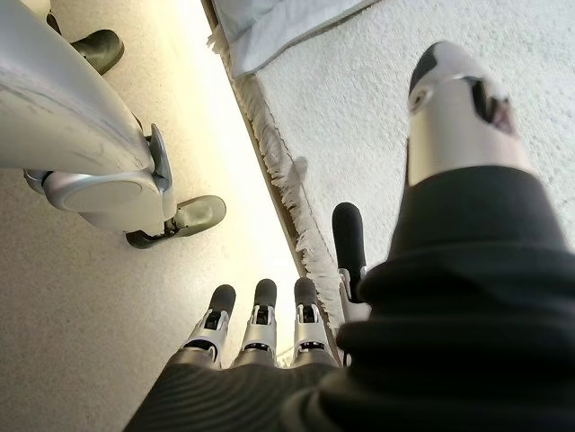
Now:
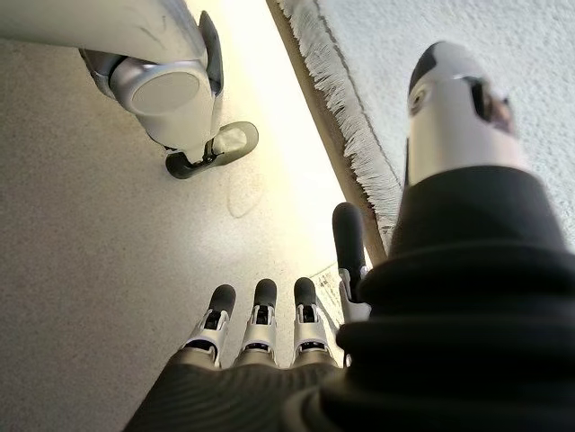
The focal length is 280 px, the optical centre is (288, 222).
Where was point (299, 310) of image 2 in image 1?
on the gripper
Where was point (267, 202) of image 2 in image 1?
[228, 276]
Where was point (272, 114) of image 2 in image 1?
[241, 191]
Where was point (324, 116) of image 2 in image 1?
[281, 207]
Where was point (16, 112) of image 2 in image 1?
out of view
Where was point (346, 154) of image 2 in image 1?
[298, 248]
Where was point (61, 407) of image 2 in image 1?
out of view
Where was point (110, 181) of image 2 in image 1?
[64, 248]
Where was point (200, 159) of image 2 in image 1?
[161, 233]
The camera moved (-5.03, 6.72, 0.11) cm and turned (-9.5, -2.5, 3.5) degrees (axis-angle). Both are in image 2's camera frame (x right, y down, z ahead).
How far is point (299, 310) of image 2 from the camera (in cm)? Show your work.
Same point in image 1: it moves with the camera, so can't triangulate
Estimated depth ≈ 17.7 cm
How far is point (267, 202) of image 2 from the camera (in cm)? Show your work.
Same point in image 1: (228, 276)
Lens distortion: small
With the camera's turn undone = (228, 276) rotated by (9.5, 2.5, -3.5) degrees = (244, 232)
Disparity in y = 232 - 202 = 30 px
Pixels from centre = 232 - 222 = 10 px
Depth = (focal length · move down - pixels from centre · move ahead) / disparity = (280 · 6.72 - 10 · 0.11) / 30 = (1881.6 - 1.1) / 30 = 1880.5 / 30 = 62.7 cm
